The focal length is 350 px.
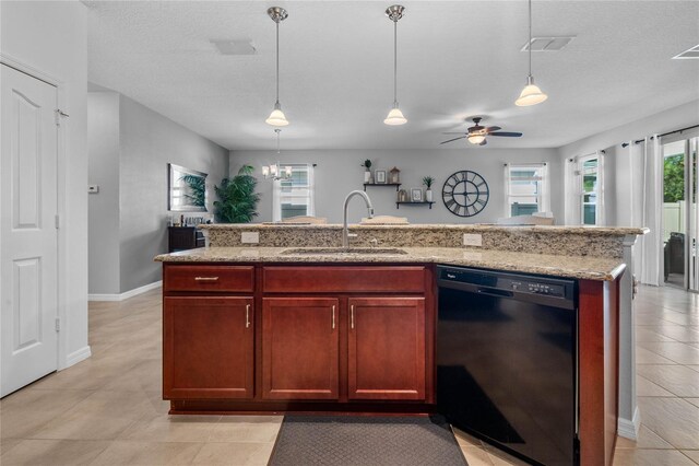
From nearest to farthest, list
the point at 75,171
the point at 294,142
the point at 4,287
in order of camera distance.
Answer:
the point at 4,287
the point at 75,171
the point at 294,142

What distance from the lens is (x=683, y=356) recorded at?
275 cm

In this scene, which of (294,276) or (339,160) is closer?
(294,276)

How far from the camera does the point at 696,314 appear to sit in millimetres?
3928

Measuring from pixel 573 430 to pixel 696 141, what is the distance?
5942mm

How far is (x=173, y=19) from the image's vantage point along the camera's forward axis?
9.61ft

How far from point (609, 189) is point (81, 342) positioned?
8.13 metres

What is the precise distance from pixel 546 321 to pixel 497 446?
0.68 meters

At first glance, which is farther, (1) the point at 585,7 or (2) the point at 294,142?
(2) the point at 294,142

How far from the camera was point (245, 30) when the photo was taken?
122 inches

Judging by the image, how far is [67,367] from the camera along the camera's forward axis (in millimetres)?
2576

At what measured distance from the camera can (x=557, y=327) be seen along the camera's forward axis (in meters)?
1.40

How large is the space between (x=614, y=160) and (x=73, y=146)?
7.94 meters

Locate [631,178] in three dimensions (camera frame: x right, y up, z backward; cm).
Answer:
(479, 92, -596)

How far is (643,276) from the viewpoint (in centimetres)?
576

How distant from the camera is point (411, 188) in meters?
8.28

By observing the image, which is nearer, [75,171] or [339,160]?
[75,171]

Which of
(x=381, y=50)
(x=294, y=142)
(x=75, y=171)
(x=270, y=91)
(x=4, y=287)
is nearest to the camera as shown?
(x=4, y=287)

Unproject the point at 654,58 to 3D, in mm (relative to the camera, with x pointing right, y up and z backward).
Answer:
(3169, 1809, -3646)

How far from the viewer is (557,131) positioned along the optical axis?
6.75 metres

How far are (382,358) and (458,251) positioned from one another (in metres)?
0.80

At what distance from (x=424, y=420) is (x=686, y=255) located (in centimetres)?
574

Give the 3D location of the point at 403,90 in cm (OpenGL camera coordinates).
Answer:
(70, 184, -454)
